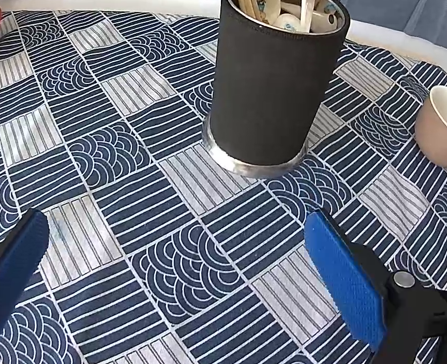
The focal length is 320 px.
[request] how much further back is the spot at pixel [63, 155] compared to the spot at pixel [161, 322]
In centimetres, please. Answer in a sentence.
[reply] In this image, the spot at pixel [63, 155] is behind the spot at pixel [161, 322] by roughly 7.3 centimetres.
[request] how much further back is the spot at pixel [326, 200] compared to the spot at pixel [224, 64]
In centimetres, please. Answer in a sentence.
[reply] In this image, the spot at pixel [326, 200] is behind the spot at pixel [224, 64] by roughly 6.9 centimetres.
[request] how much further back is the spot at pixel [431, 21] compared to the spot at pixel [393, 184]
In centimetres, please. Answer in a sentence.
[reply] In this image, the spot at pixel [431, 21] is behind the spot at pixel [393, 184] by roughly 14.5 centimetres.
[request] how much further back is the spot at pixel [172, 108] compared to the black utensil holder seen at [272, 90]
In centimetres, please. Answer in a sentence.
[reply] In this image, the spot at pixel [172, 108] is behind the black utensil holder seen at [272, 90] by roughly 12.7 centimetres.
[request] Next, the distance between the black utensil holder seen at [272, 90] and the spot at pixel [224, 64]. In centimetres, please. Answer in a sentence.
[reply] The segment joining the black utensil holder seen at [272, 90] and the spot at pixel [224, 64] has a length of 4.6 centimetres.
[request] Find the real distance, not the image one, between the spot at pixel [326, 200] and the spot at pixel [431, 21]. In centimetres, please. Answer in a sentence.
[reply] The spot at pixel [431, 21] lies at a distance from the spot at pixel [326, 200] of about 47.7 centimetres.
